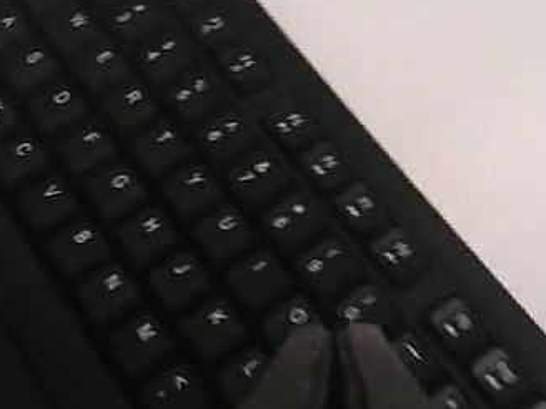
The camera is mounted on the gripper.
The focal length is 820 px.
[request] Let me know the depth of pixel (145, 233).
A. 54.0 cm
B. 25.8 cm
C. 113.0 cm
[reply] B
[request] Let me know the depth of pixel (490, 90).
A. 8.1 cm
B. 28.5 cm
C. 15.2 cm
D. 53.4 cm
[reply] B
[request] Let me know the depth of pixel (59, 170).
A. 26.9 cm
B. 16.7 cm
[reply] A
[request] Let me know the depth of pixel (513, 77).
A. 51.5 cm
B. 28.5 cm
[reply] B
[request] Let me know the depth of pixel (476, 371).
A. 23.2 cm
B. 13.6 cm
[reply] A
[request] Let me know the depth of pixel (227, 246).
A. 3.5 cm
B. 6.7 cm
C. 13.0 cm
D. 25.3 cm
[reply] D
